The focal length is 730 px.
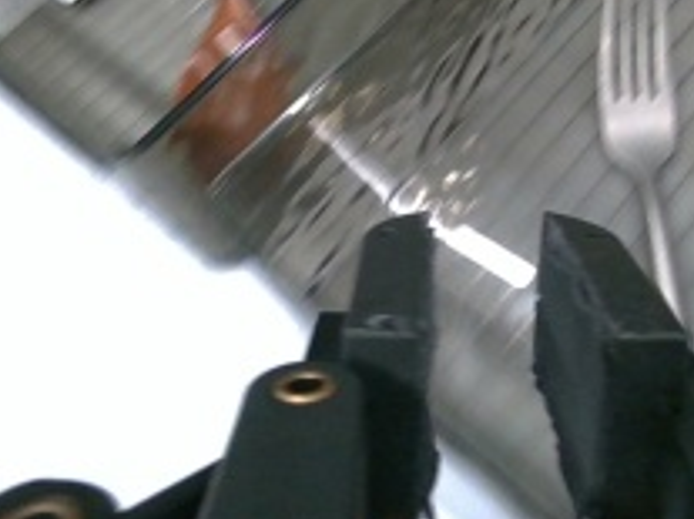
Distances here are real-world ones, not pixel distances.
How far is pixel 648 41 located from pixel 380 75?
0.308 feet

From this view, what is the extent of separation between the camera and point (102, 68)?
0.282m

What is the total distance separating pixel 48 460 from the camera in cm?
23.0

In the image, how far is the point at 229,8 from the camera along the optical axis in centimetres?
27.2

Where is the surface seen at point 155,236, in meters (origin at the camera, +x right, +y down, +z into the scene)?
(-0.063, -0.008, 0.251)

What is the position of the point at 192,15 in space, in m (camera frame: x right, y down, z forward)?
(-0.059, -0.095, 0.283)

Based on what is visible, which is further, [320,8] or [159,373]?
[159,373]

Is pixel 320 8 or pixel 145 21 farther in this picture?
pixel 145 21

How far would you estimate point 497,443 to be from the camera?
0.204 metres

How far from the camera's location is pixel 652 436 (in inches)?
2.77

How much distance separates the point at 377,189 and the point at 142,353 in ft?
0.296

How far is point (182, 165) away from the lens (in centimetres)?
18.7

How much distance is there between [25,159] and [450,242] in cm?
15.9

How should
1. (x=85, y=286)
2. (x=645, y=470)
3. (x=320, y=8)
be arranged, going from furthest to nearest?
1. (x=85, y=286)
2. (x=320, y=8)
3. (x=645, y=470)

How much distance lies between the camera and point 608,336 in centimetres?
7.1

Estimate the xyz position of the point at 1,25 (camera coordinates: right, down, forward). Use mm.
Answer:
(-138, -95, 300)

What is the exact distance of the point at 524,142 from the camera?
0.773ft

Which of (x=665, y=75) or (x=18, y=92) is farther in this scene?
(x=18, y=92)

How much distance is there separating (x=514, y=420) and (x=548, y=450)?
12mm

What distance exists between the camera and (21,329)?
0.813 ft

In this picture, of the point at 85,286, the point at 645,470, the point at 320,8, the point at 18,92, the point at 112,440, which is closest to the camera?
the point at 645,470

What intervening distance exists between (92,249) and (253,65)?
10.5cm

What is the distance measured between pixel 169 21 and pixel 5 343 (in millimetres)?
131
